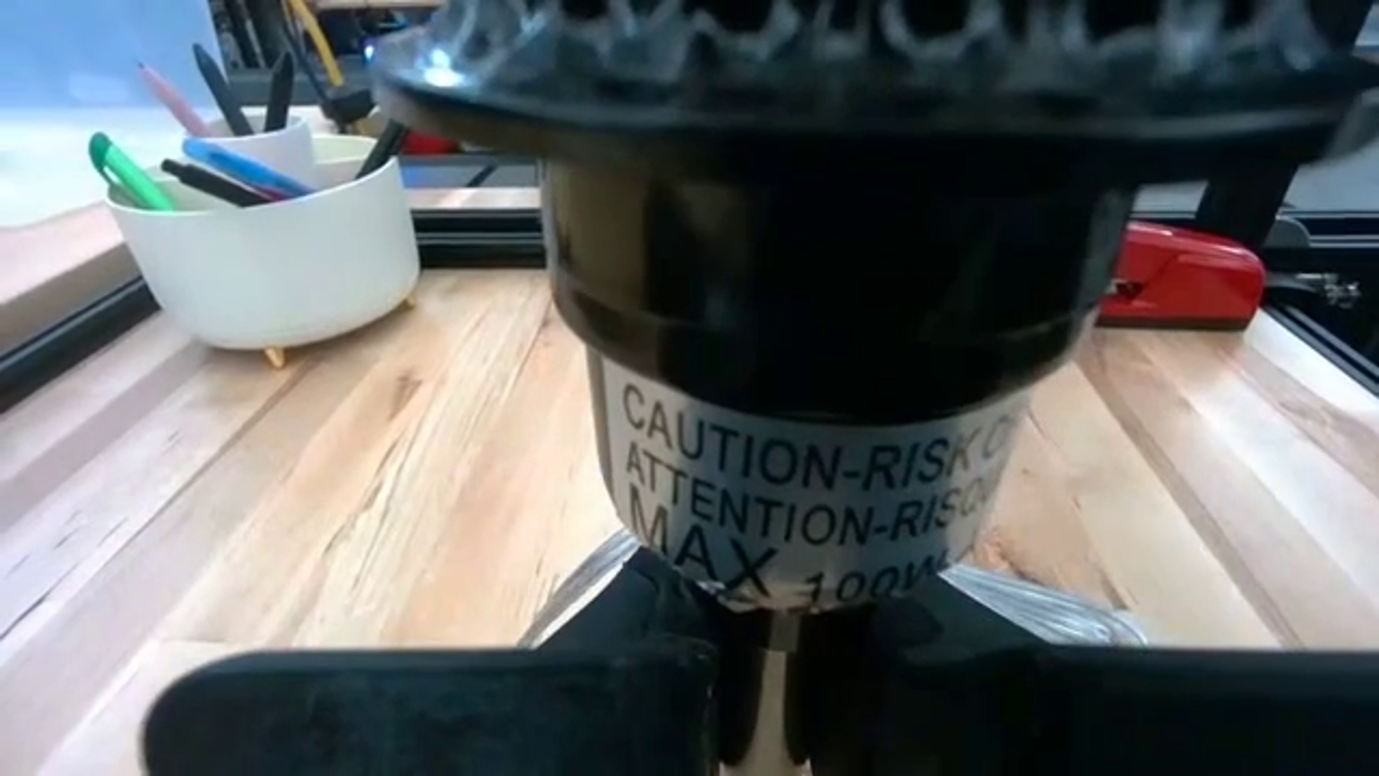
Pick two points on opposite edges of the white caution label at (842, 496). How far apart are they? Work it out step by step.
True size ≈ 3.8 cm
Endpoints: (610, 479), (988, 508)
Apparent size = sqrt((988 - 610)^2 + (508 - 479)^2) = 379 px
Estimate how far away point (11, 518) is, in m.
0.305
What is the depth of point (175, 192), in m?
0.370
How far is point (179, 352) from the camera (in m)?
0.417
